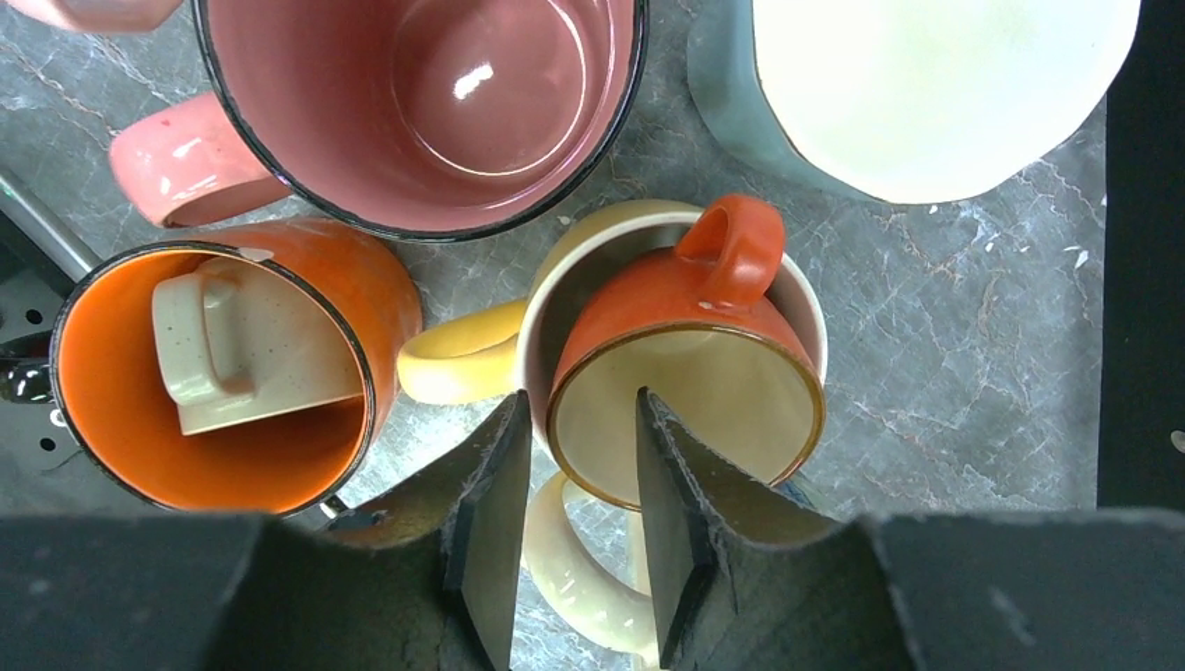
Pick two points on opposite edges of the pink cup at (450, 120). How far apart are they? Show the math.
Real size ~ 10.0 cm
Edge pixels: (140, 120), (622, 120)
Size in the image = 622 - 140 = 482 px
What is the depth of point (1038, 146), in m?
0.133
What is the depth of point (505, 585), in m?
0.106
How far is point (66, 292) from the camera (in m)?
0.238
